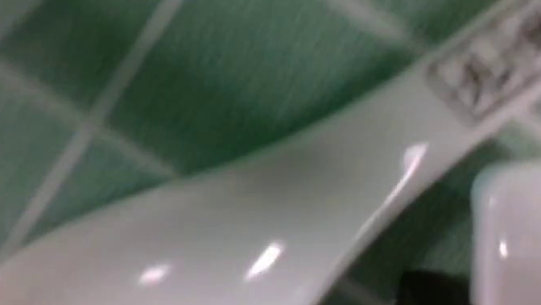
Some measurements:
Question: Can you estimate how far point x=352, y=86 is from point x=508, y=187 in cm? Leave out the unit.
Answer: 2.7

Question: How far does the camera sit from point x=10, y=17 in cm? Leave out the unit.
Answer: 10.9

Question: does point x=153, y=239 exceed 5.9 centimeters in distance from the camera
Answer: yes

